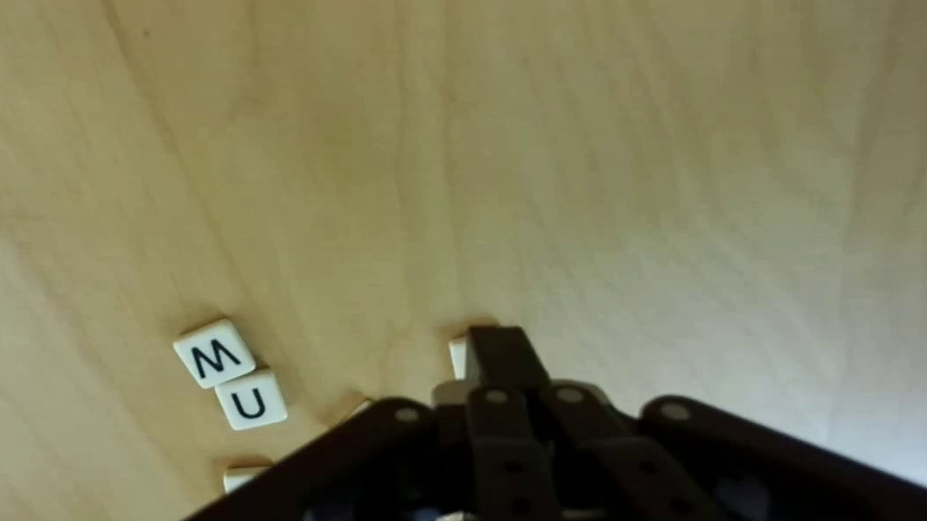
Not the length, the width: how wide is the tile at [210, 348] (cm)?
Around 1.9 centimetres.
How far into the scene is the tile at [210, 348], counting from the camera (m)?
Around 0.194 metres.
